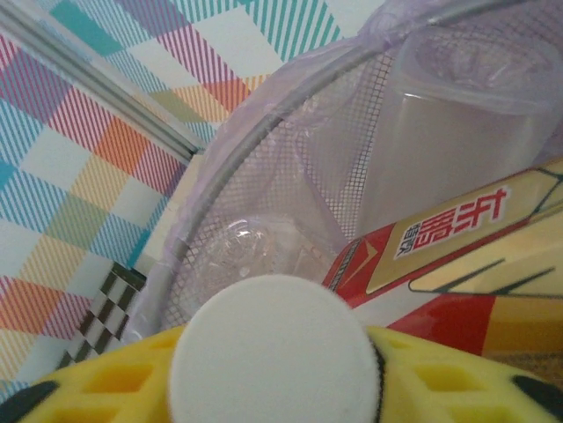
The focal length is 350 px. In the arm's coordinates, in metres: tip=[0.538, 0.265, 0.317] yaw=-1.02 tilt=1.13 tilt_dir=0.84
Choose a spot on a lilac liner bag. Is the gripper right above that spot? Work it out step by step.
Lilac liner bag: pixel (264, 150)
Where the gripper would land: (282, 343)
Gap right in the image ≈ -0.020 m
Gap up in the image ≈ 0.096 m
Image right, in the arm's axes = (cos(yaw), sin(yaw)) = (cos(-1.02), sin(-1.02)) = (0.523, -0.852)
Image up, in the arm's axes = (-sin(yaw), cos(yaw)) = (0.852, 0.523)
Move = gap right × image right + gap up × image up = -0.020 × (0.523, -0.852) + 0.096 × (0.852, 0.523) = (0.071, 0.067) m
Goal = tip + move = (0.538, 0.265) + (0.071, 0.067) = (0.609, 0.332) m
Distance to move = √(0.071² + 0.067²) = 0.098 m
Lined up (within 0.02 m)? 0.098 ≥ 0.02, so no
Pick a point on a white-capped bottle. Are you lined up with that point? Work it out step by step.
White-capped bottle: pixel (273, 348)
Where the gripper would land: (282, 343)
Gap right in the image ≈ 0.014 m, ignoring height (the point only appears left of the landing spot because of the viewpoint)
Gap up in the image ≈ -0.008 m
Image right, in the arm's axes = (cos(yaw), sin(yaw)) = (cos(-1.02), sin(-1.02)) = (0.523, -0.852)
Image up, in the arm's axes = (-sin(yaw), cos(yaw)) = (0.852, 0.523)
Move = gap right × image right + gap up × image up = 0.014 × (0.523, -0.852) + (-0.008) × (0.852, 0.523) = (0.001, -0.016) m
Goal = tip + move = (0.538, 0.265) + (0.001, -0.016) = (0.539, 0.249) m
Distance to move = √(0.001² + (-0.016)²) = 0.016 m
Lined up (within 0.02 m)? 0.016 < 0.02, so yes
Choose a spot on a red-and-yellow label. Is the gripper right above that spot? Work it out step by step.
Red-and-yellow label: pixel (457, 256)
Where the gripper would land: (282, 343)
Gap right in the image ≈ 0.047 m
Gap up in the image ≈ 0.019 m
Image right, in the arm's axes = (cos(yaw), sin(yaw)) = (cos(-1.02), sin(-1.02)) = (0.523, -0.852)
Image up, in the arm's axes = (-sin(yaw), cos(yaw)) = (0.852, 0.523)
Move = gap right × image right + gap up × image up = 0.047 × (0.523, -0.852) + 0.019 × (0.852, 0.523) = (0.041, -0.030) m
Goal = tip + move = (0.538, 0.265) + (0.041, -0.030) = (0.579, 0.235) m
Distance to move = √(0.041² + (-0.030)²) = 0.051 m
Lined up (within 0.02 m)? 0.051 ≥ 0.02, so no
